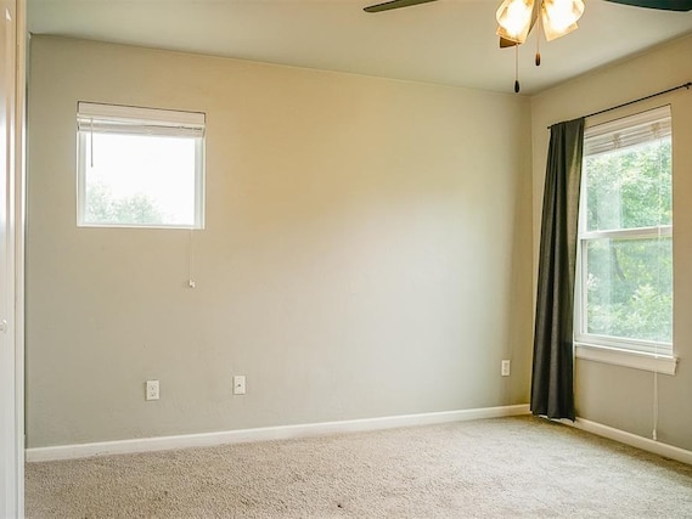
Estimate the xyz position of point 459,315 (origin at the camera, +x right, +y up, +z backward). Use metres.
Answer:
(0.79, -0.39, -4.26)

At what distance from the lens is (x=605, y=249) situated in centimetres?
389

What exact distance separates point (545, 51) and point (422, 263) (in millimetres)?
1523

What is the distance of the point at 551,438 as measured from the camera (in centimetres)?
377

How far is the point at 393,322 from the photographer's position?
4.07 metres

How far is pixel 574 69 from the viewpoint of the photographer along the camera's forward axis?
12.7 ft

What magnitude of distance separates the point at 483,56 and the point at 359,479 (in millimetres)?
2509

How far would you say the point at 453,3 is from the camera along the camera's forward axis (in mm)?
2869

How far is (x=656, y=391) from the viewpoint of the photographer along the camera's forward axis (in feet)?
11.5

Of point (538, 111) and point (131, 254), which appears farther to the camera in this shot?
point (538, 111)

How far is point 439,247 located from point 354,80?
4.15ft

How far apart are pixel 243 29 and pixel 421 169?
5.08 ft

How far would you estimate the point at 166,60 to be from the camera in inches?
138

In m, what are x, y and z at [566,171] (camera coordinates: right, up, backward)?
(1.47, 0.58, -4.05)

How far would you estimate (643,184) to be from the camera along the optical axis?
11.9 feet

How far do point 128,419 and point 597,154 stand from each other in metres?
3.32

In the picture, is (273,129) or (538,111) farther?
(538,111)

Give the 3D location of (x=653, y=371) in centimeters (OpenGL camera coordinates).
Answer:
(177, -64, -350)

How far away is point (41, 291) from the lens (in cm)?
326

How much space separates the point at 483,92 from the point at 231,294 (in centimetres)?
230
